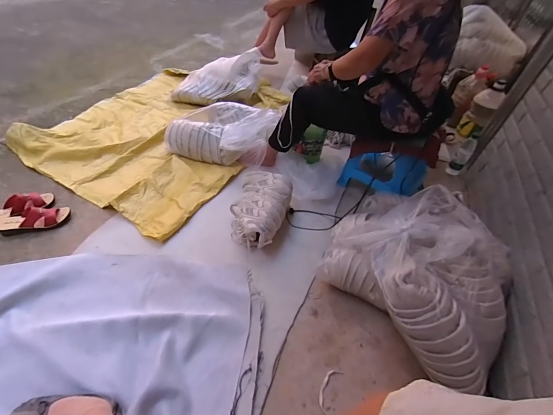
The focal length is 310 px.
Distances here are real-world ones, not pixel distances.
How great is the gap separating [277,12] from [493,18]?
1368 millimetres

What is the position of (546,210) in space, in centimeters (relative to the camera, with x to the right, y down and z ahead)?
(81.1, 0.8, 98.7)

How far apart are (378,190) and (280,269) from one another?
1.939 ft

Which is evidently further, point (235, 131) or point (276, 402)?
point (235, 131)

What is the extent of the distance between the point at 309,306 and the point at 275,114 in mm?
893

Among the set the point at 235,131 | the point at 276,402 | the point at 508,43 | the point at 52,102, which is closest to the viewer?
the point at 276,402

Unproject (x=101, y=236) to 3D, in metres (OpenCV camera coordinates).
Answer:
(-0.644, 0.105, 1.102)

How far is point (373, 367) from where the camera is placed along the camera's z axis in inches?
35.43

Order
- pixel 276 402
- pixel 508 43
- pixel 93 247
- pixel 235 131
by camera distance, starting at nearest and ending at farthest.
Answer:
pixel 276 402 → pixel 93 247 → pixel 235 131 → pixel 508 43

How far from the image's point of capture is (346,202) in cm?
148.6

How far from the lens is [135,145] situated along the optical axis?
1486mm

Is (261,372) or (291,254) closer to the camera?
(261,372)

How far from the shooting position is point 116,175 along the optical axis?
134.5cm

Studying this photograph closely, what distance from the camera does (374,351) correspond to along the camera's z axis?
92.4cm

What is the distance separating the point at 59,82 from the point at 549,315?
2.68m

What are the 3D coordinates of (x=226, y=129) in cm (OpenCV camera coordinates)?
(-23.9, -36.3, 143.6)

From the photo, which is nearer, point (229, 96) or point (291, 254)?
point (291, 254)

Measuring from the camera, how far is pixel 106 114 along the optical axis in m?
1.74

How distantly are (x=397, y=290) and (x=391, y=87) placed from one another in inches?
27.45

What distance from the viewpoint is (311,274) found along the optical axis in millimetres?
1063

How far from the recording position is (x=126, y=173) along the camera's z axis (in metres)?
1.36

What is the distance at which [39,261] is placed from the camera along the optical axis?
101.0 centimetres

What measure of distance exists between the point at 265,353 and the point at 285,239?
0.43 meters
